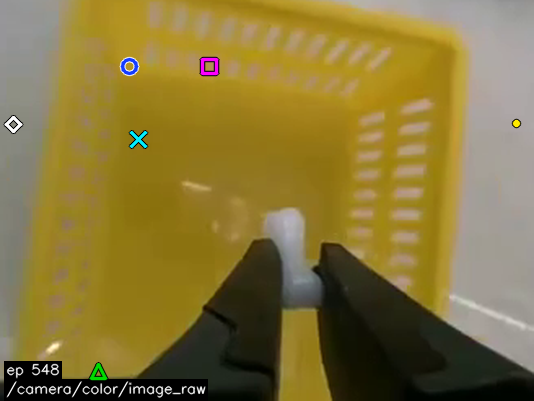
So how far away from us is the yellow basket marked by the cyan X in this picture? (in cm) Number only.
18.6
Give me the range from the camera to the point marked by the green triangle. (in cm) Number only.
18.3
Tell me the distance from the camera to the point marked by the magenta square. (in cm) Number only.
17.9
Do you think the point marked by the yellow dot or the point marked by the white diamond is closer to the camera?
point marked by the white diamond
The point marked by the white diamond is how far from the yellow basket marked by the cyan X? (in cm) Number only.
4.3
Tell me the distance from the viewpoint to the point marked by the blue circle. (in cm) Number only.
17.6
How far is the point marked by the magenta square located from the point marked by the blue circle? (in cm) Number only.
2.7
